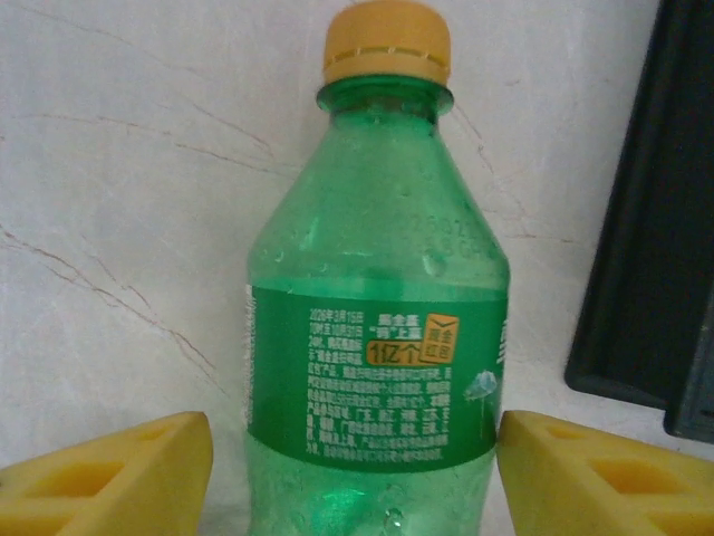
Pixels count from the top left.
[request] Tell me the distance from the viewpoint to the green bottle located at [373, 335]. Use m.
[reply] 0.075 m
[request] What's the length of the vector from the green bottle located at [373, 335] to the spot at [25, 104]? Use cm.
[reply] 11.5 cm
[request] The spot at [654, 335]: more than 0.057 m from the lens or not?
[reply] Yes
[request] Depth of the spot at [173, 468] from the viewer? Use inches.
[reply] 2.9 in
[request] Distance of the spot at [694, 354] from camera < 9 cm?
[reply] No
